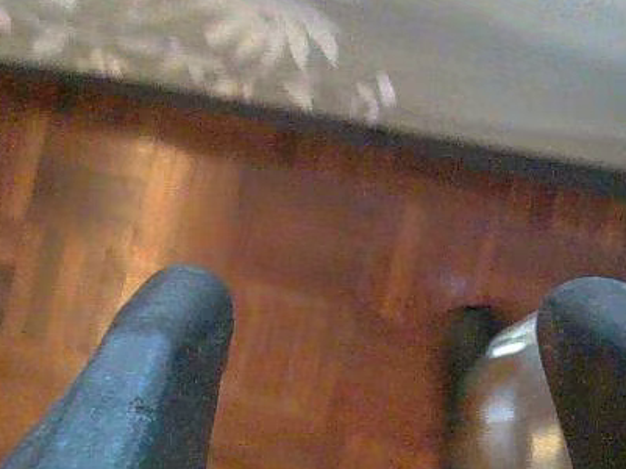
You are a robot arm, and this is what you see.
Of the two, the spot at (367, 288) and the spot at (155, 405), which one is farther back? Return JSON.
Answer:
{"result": "spot at (367, 288)"}
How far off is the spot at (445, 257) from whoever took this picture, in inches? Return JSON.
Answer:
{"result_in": 25.6}
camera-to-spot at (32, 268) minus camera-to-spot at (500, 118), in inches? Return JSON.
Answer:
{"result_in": 15.4}
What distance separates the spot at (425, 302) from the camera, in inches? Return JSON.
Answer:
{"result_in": 25.7}
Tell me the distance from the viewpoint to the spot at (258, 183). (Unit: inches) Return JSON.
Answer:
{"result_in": 26.7}
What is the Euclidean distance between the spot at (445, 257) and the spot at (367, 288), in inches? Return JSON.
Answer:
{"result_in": 3.5}
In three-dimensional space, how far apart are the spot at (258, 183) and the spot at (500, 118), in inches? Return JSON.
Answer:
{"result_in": 14.8}
